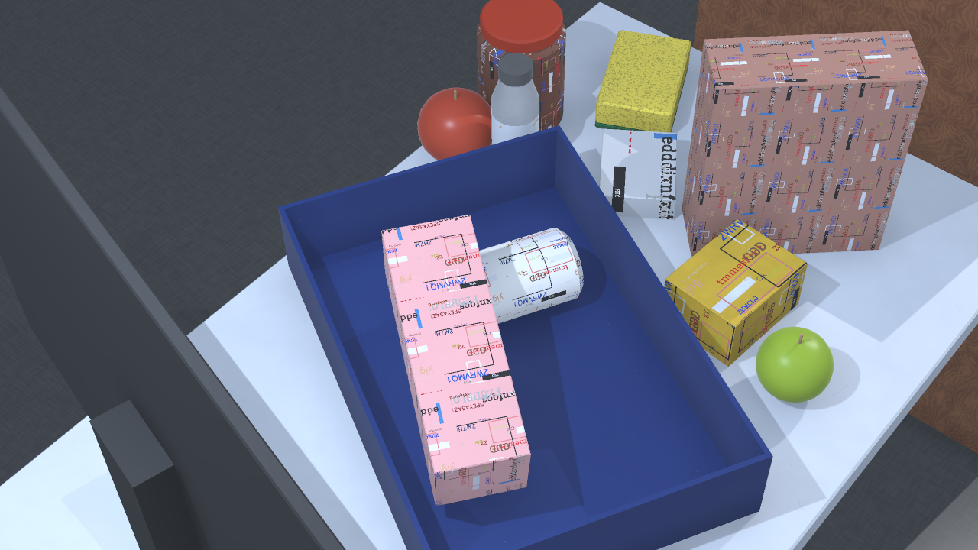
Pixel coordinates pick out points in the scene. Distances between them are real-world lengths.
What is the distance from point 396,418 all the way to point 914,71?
494mm

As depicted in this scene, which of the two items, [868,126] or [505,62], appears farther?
[505,62]

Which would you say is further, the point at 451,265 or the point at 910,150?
the point at 910,150

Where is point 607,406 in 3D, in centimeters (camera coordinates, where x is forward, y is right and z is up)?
(113.3, 9.5, -10.6)

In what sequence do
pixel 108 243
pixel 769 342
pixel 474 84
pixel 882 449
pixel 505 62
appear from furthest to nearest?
pixel 474 84 > pixel 882 449 > pixel 505 62 > pixel 769 342 > pixel 108 243

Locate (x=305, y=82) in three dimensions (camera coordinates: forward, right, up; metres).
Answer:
(2.375, -0.311, 0.325)

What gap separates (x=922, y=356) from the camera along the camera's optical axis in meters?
1.17

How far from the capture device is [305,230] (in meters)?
1.21

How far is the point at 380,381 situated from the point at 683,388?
0.25 meters

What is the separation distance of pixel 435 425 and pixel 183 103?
4.834 feet

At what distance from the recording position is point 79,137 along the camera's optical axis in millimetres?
2293

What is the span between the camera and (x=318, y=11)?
250.0 centimetres

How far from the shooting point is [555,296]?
45.95 inches

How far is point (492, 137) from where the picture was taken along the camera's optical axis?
1.27 metres

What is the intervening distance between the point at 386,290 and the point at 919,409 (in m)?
0.96

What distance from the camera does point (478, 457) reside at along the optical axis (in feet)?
3.26

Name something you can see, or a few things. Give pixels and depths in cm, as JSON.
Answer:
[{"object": "box", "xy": [736, 289], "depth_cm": 114.6}]

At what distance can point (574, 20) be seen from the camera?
97.45 inches
